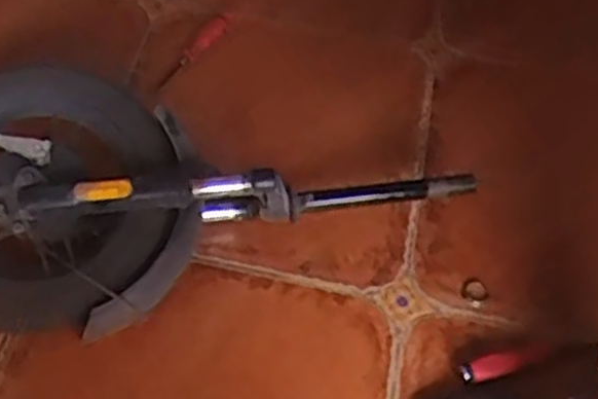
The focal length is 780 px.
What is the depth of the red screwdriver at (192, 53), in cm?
131.4
